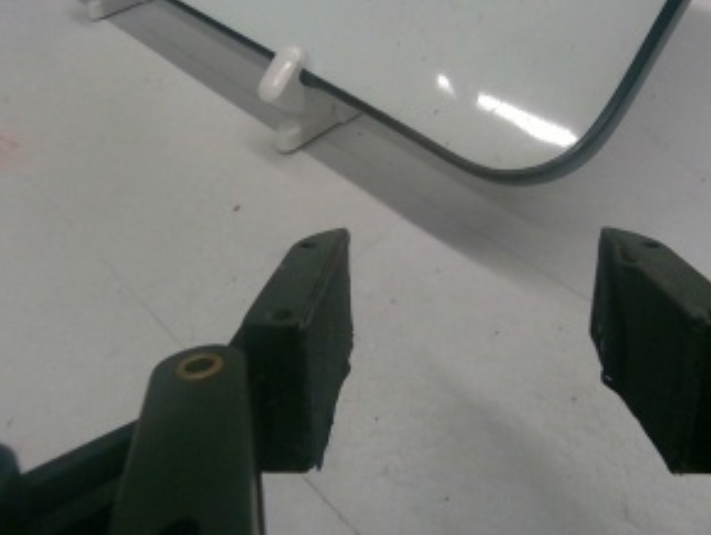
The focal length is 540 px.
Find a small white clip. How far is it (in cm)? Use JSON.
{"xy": [317, 111], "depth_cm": 21.1}
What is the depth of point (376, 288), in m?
0.173
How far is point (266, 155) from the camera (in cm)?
21.5
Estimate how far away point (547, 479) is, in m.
0.134
